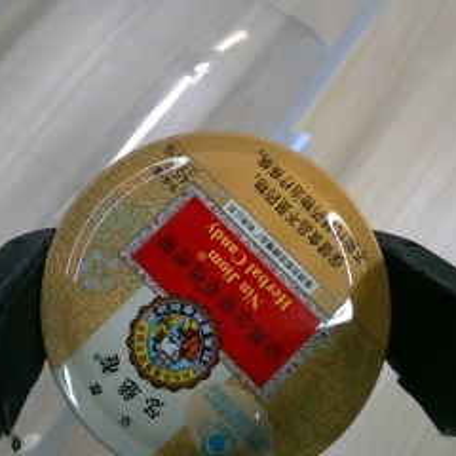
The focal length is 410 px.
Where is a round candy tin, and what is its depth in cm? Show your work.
Pixel: (217, 289)
Edge pixels: (42, 294), (386, 294)
Span in pixels = 386 − 42 = 344 px
Real span ≈ 6.7 cm
Depth = focal length × real span / span in pixels = 410 × 6.7 / 344 = 8.0 cm
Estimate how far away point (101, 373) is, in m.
0.077
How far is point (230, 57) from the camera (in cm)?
25.9
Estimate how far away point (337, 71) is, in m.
0.257
